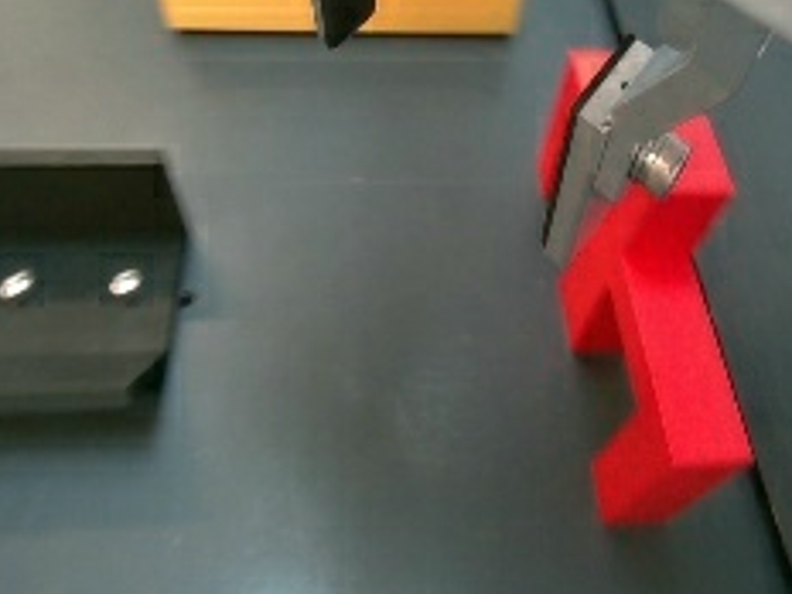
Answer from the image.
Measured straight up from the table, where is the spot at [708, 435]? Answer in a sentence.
Its height is 6.7 cm.
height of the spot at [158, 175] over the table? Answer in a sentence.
Its height is 4.2 cm.
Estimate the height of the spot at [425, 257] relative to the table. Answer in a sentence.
It's 0.0 cm up.
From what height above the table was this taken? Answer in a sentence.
It's 24.4 cm up.
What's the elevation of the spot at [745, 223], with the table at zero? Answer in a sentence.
Its height is 3.1 cm.
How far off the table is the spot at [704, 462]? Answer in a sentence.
It's 6.7 cm up.
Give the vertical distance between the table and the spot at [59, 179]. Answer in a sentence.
It's 4.1 cm up.
